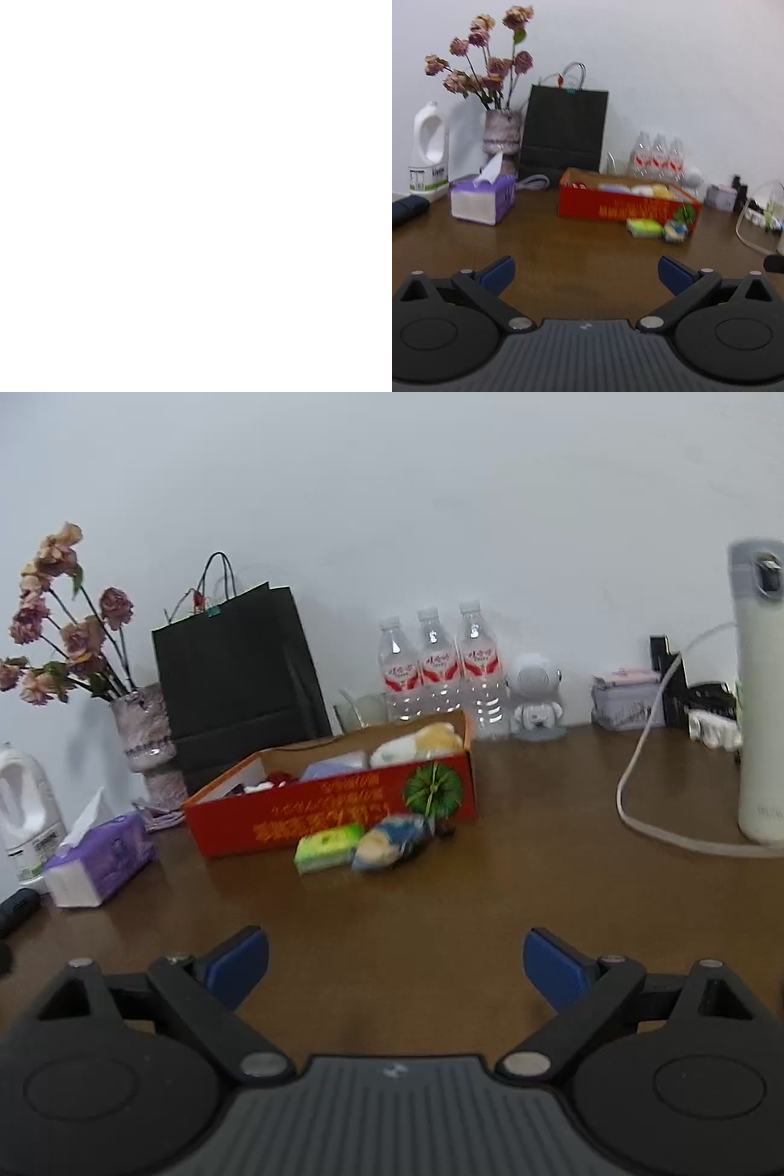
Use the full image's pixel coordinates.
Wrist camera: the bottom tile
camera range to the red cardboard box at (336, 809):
44.0 cm
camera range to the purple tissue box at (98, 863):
43.6 cm
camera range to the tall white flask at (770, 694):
22.5 cm
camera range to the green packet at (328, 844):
40.2 cm
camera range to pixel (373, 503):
62.9 cm
